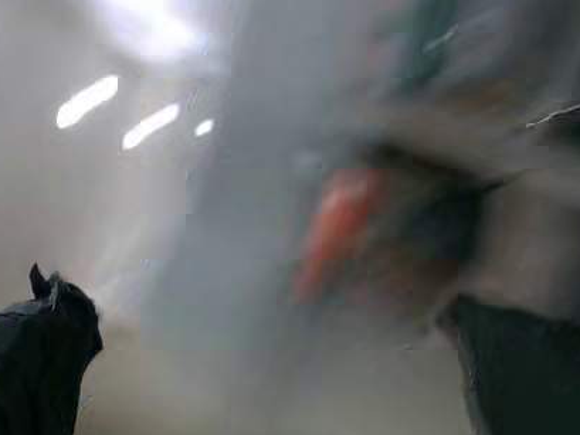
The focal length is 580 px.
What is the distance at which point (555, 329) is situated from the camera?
0.09 m

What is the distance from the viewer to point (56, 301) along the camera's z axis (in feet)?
0.29

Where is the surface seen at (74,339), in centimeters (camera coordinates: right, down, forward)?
(-3.5, 2.0, 9.1)

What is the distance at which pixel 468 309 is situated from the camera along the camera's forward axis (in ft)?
0.35

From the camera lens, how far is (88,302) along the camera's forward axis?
0.334 ft

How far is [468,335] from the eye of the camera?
10.4cm

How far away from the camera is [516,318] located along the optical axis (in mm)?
93

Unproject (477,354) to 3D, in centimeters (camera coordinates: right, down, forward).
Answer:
(3.1, 2.3, 9.9)

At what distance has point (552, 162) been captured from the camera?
0.94m

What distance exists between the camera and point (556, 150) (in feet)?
3.06

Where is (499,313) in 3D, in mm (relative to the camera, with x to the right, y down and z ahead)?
(34, 16, 97)

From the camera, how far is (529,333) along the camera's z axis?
3.41 inches
